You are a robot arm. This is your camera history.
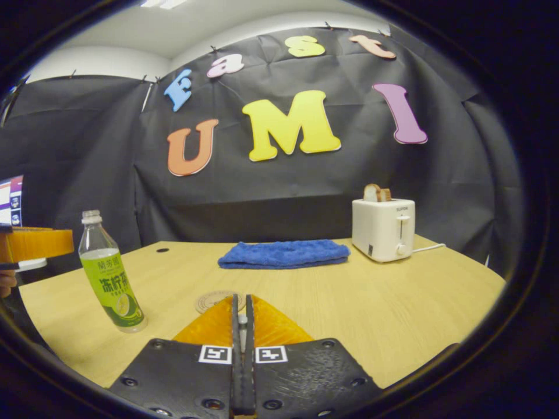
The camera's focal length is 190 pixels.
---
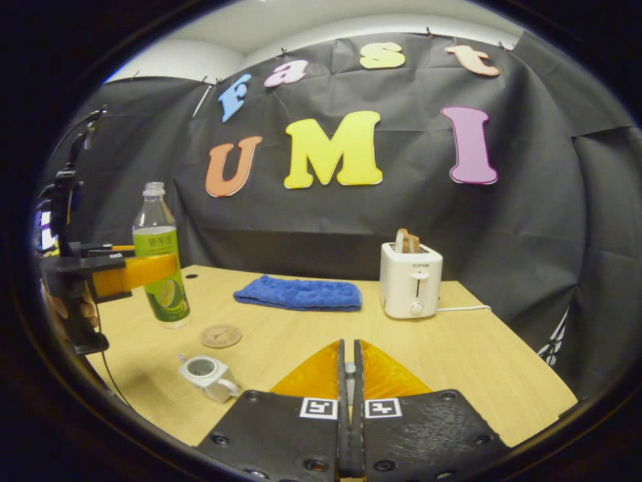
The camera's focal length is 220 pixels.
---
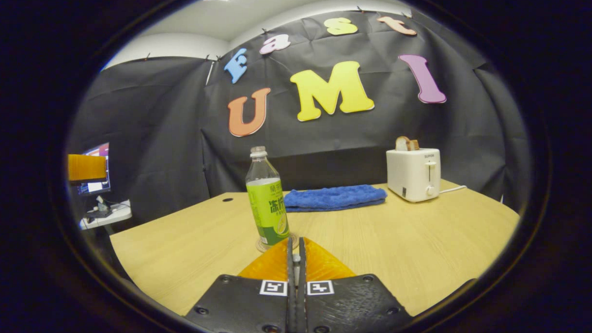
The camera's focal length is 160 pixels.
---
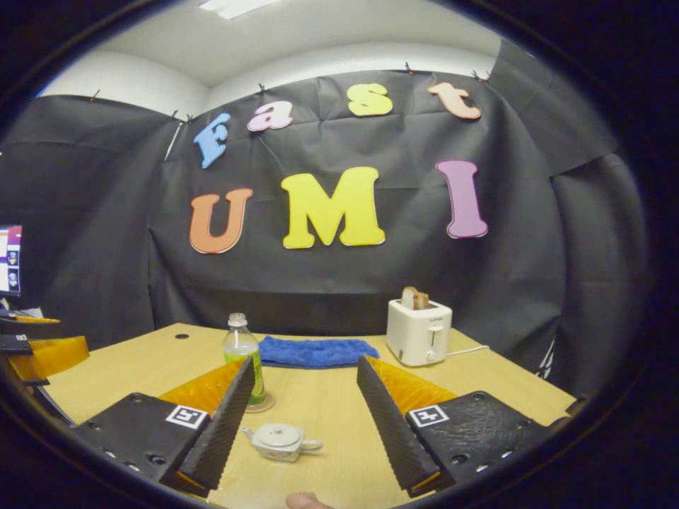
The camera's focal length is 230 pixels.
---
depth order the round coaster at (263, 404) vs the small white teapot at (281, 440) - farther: round coaster
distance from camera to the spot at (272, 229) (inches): 33.7
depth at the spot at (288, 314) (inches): 32.5
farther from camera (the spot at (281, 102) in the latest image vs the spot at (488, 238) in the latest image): spot at (281, 102) in the latest image
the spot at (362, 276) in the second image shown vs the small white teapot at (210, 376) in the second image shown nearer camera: small white teapot at (210, 376) in the second image shown
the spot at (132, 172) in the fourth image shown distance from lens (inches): 31.1
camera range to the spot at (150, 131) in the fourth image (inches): 33.4
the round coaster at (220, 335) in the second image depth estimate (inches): 15.4
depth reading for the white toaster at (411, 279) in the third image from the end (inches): 17.2
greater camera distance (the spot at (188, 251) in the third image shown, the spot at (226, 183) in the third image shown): spot at (226, 183) in the third image shown
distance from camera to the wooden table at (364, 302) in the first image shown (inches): 10.6
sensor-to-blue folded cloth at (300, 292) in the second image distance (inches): 24.0
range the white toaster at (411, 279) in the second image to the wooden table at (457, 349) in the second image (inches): 7.7
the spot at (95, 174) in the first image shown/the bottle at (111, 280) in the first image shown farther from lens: spot at (95, 174) in the first image shown
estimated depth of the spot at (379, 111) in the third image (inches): 23.5
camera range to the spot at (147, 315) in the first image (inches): 8.6
